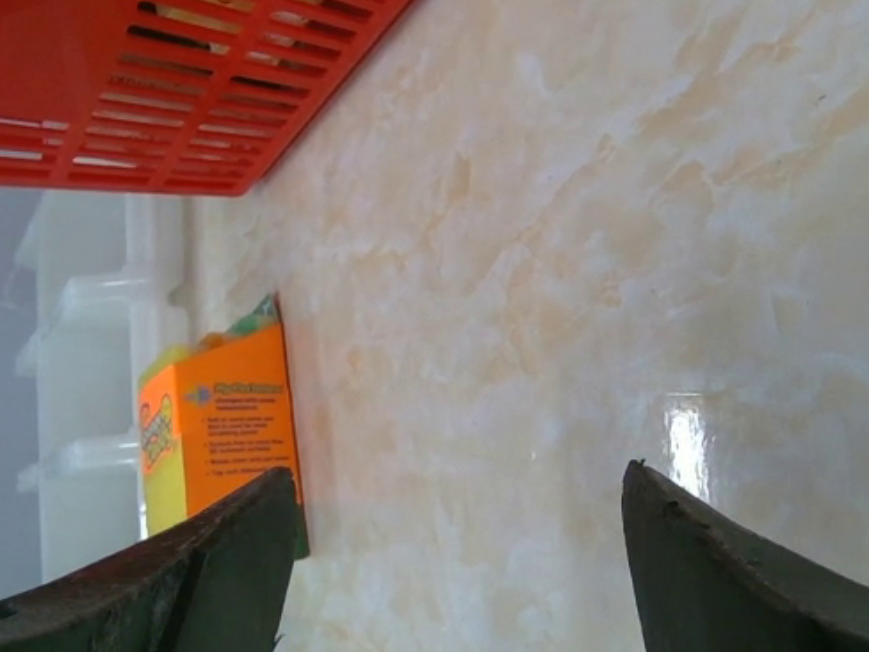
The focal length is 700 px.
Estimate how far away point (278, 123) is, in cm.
37.9
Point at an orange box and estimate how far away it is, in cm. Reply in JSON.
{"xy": [216, 410], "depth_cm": 37.7}
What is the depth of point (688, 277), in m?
0.212
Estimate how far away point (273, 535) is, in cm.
12.6
